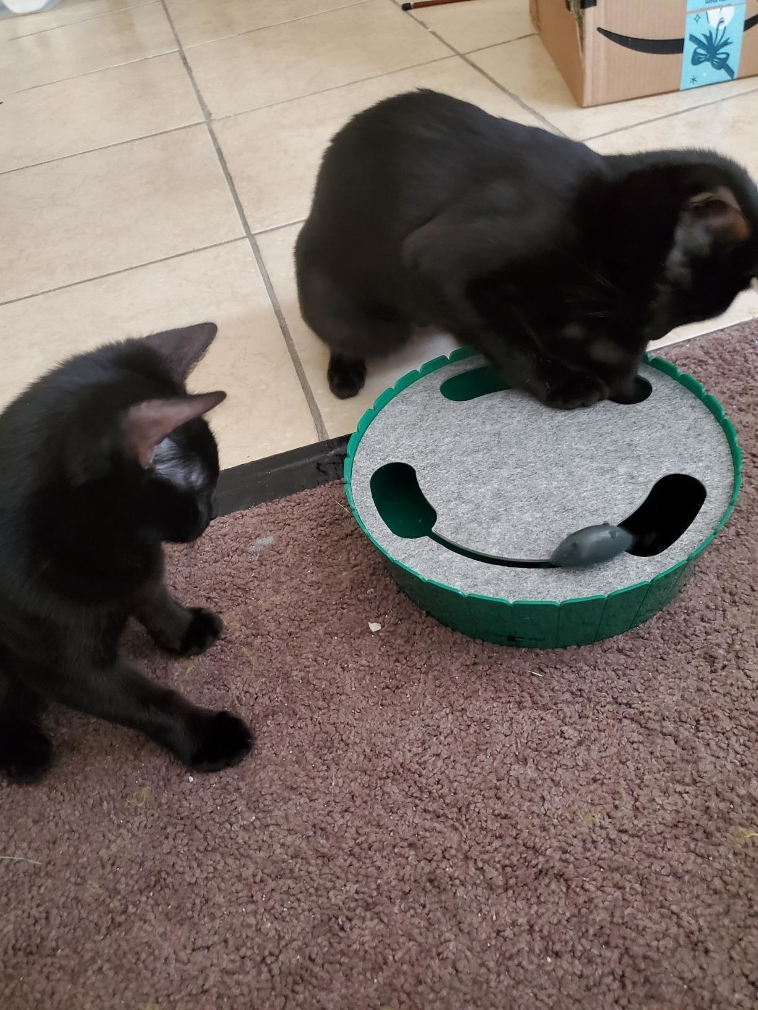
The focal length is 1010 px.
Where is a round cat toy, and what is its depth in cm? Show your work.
Pixel: (542, 500)
Endpoints: (348, 494), (733, 503)
Apparent size = √((733 − 348)² + (503 − 494)²) = 385 px
Real size ≈ 26.5 cm
Depth = focal length × real size ÷ apparent size = 1010 × 26.5 ÷ 385 = 69.5 cm
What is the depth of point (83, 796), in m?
0.651
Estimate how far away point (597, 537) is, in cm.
63.5
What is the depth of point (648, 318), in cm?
72.2
